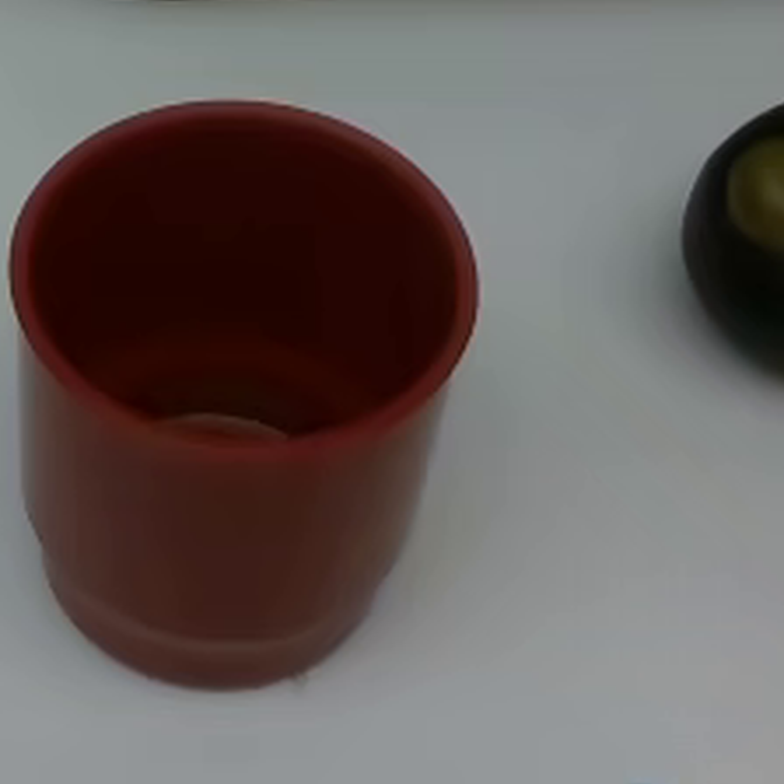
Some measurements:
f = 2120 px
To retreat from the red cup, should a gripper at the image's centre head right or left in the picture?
Right.
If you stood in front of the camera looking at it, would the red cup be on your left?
No.
